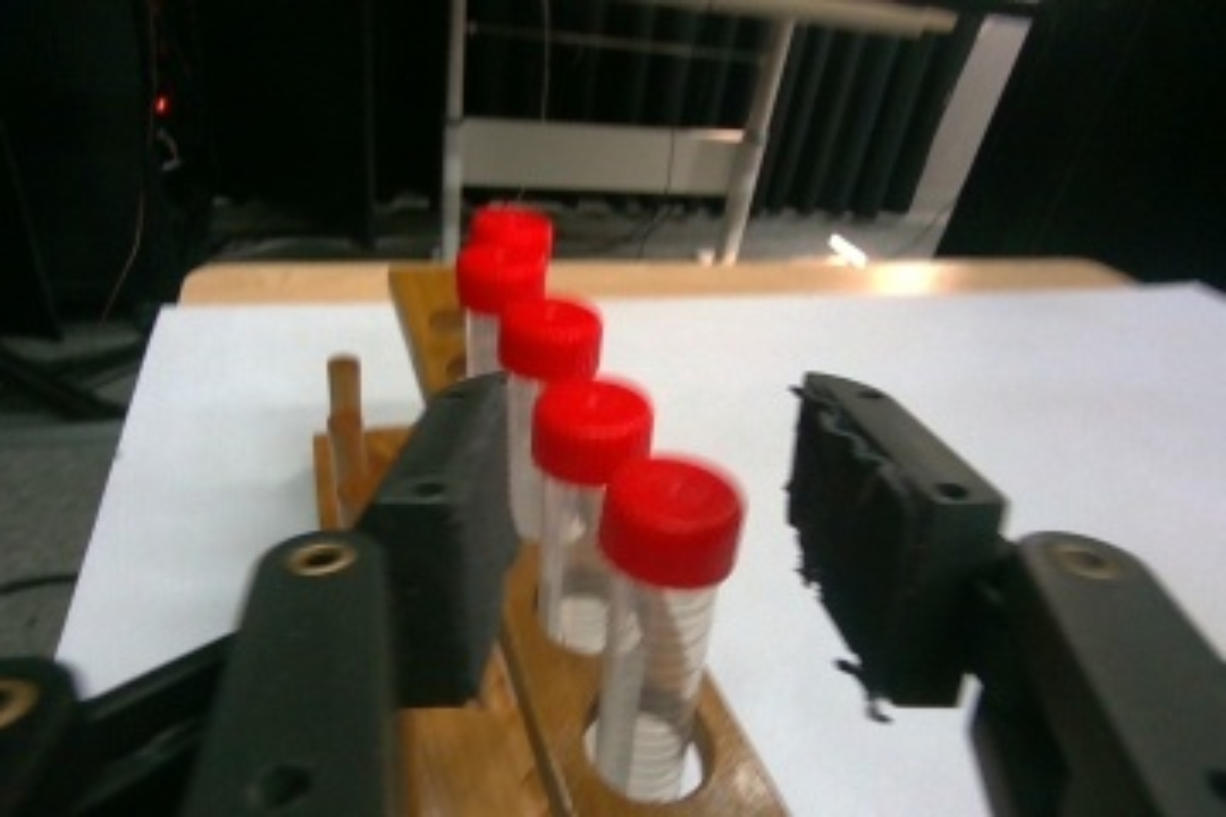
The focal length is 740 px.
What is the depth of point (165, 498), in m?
0.274
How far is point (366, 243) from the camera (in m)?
1.639
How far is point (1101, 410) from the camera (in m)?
0.431
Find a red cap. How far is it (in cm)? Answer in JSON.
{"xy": [672, 502], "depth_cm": 8.9}
